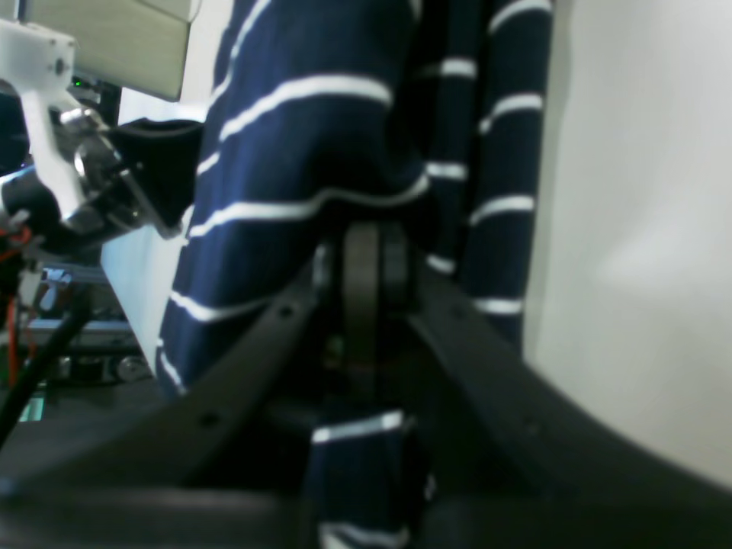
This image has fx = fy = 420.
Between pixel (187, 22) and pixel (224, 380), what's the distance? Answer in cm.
61.9 cm.
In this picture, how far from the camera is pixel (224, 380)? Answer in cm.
6.7 cm.
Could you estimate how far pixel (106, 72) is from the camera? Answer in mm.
533 mm.
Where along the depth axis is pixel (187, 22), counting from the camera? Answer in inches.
21.3 in.
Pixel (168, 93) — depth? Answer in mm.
566 mm.
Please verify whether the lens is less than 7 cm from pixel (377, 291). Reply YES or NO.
NO.
